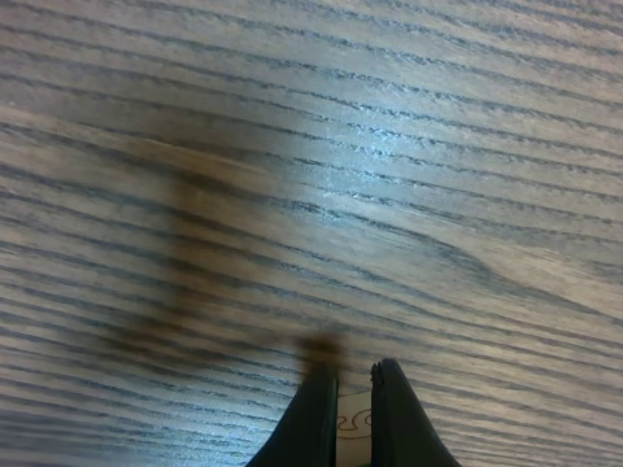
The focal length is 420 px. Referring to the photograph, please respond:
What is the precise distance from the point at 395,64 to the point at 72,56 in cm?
7.8

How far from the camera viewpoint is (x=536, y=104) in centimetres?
11.7

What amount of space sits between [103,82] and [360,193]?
0.068 meters

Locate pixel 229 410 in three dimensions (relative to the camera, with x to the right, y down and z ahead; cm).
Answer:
(-2.2, 4.8, 11.6)

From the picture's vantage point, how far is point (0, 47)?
0.101 meters

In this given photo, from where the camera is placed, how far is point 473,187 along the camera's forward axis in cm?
11.7

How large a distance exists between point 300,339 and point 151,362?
1.52 inches

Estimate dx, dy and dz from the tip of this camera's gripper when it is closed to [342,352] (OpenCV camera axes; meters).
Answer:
(0.001, -0.001, 0.023)

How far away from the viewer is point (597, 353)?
0.421 ft

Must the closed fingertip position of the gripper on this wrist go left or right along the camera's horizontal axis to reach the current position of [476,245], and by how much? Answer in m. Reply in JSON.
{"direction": "right", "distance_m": 0.041}

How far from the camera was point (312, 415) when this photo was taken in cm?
6.9

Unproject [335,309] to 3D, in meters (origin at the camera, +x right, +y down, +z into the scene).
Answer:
(0.007, 0.021, 0.116)

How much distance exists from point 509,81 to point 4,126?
12.8 centimetres

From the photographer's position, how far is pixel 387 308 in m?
0.118

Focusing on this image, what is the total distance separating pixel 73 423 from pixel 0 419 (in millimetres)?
16

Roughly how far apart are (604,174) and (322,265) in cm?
9.2

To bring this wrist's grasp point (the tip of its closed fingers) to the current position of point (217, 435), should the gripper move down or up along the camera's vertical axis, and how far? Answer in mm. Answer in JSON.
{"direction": "down", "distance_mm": 21}

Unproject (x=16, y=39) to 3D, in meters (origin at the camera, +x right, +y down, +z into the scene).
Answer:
(-0.066, -0.044, 0.101)

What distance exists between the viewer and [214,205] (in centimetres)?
11.0

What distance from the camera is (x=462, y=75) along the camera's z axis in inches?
4.47

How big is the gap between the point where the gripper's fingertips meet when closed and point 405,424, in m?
0.031

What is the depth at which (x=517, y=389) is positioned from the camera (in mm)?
126
